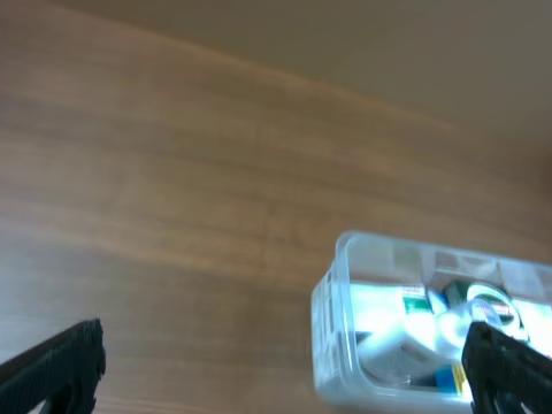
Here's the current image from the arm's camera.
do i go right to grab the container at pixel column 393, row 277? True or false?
true

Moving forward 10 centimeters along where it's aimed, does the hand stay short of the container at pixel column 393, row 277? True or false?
true

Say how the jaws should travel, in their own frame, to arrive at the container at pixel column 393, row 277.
right: 10.8 centimeters, down: 15.7 centimeters, forward: 23.8 centimeters

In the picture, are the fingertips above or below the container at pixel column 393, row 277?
below

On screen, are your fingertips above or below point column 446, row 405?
above

